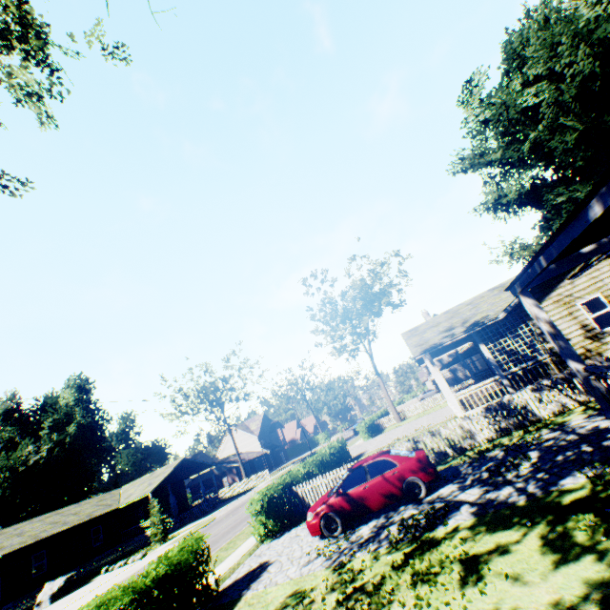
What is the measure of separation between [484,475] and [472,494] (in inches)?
51.9

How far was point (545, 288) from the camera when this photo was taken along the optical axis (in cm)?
1491

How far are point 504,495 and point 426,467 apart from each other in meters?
2.70

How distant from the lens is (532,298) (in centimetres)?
773

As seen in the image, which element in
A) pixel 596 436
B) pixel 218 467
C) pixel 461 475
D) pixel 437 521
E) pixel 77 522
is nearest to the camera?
pixel 437 521

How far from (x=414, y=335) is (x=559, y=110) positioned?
36814 millimetres

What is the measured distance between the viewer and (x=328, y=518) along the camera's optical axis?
1033cm

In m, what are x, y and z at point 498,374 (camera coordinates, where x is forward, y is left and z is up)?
(14.82, -9.42, -3.36)

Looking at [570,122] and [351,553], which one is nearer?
[351,553]

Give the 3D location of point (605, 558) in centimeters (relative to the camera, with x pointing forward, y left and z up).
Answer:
(447, -441, -371)

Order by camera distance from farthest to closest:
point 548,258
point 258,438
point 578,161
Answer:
point 258,438 > point 578,161 > point 548,258

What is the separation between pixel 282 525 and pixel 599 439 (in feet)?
40.3

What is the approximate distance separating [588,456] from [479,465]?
11.5 ft

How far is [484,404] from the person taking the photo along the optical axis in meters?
14.8

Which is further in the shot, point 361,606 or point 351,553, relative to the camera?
point 351,553

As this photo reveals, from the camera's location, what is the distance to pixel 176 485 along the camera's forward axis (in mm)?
40938

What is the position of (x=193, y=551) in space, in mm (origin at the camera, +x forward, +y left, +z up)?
(9383, 3416, -7580)

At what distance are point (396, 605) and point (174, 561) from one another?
260 inches

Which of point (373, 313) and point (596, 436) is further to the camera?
point (373, 313)

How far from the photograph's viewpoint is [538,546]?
535cm

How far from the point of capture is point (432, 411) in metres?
34.5

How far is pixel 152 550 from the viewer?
25875mm

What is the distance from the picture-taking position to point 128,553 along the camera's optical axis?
1238 inches
